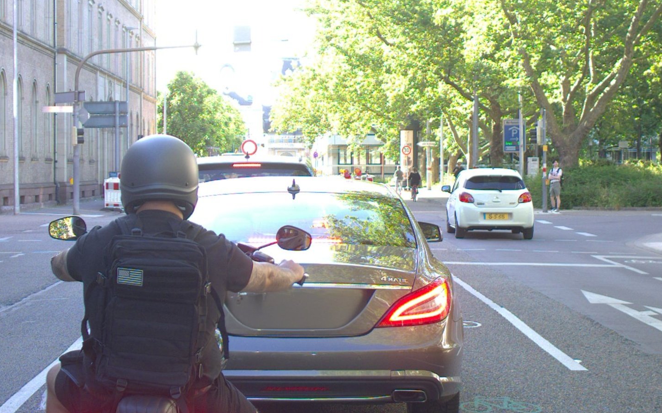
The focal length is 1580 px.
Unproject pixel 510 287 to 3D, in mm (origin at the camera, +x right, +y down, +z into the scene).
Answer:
(2282, 1016, 20086)

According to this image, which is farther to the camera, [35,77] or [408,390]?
[35,77]

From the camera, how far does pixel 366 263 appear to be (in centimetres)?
807

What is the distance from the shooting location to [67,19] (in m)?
60.1

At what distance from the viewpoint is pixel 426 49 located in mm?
70269

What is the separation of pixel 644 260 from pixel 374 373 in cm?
1925

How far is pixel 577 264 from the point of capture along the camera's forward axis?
2499cm

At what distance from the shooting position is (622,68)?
6761 centimetres

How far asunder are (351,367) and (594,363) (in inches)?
191

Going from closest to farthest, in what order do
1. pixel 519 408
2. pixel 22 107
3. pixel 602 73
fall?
pixel 519 408 < pixel 22 107 < pixel 602 73

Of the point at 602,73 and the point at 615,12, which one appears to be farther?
the point at 602,73

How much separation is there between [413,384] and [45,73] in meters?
48.7

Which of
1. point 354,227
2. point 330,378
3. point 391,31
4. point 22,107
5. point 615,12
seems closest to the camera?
point 330,378

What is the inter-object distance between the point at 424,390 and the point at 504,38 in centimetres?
4940

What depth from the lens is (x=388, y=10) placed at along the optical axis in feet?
248

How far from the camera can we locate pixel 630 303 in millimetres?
17909

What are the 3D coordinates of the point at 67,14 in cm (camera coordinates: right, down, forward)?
(-1007, -729, 6006)

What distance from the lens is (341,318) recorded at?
8.03 m

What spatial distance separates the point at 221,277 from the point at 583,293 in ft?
48.6

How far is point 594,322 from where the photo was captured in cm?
1560

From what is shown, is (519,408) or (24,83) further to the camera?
(24,83)

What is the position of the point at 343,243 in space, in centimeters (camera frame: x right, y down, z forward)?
(6, 20, 840)

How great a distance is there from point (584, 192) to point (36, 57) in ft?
63.6
